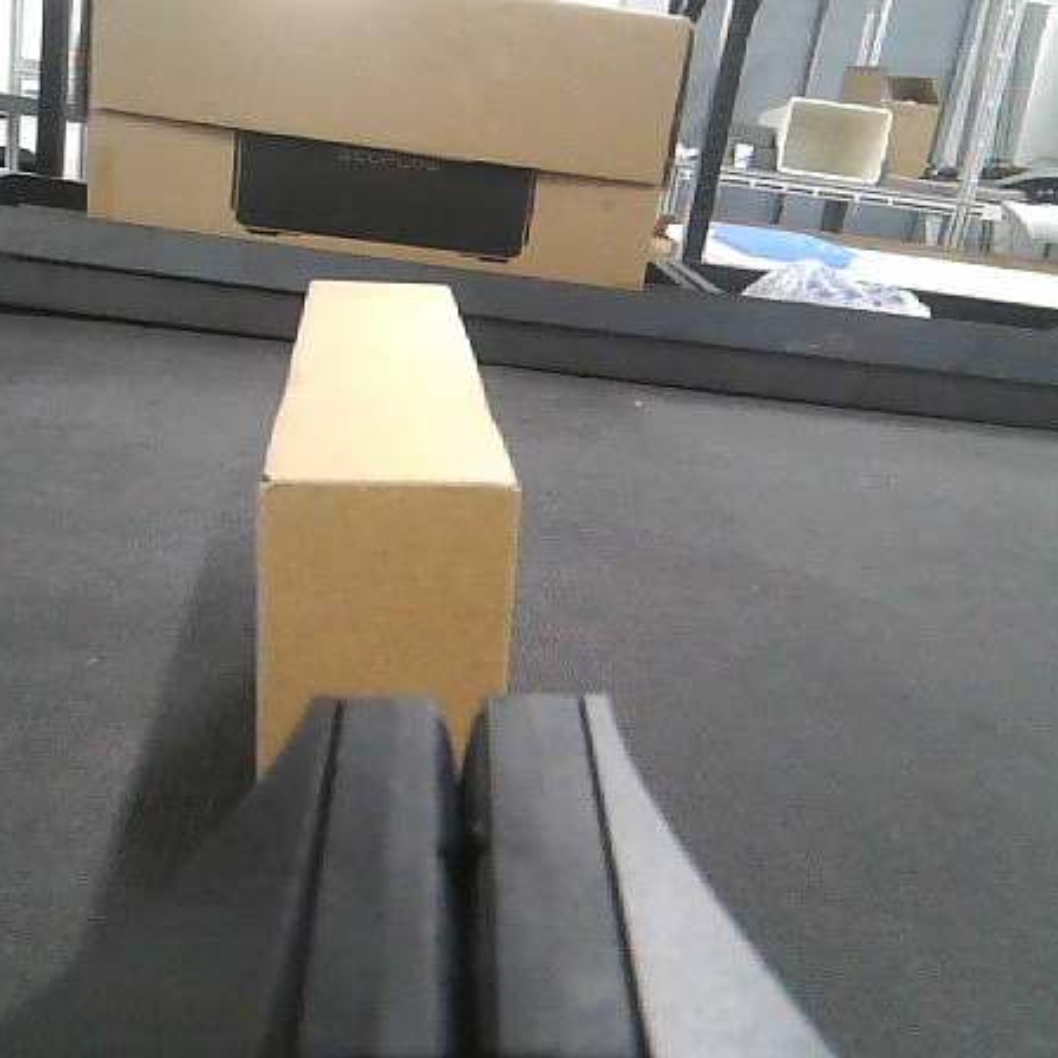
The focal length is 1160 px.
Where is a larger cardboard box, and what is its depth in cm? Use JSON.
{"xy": [395, 114], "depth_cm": 94.0}
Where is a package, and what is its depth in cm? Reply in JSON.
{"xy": [388, 527], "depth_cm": 27.6}
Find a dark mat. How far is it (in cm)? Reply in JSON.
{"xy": [891, 634], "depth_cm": 58.2}
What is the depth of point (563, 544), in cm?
63.5
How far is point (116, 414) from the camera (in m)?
0.741
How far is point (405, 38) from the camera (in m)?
0.921
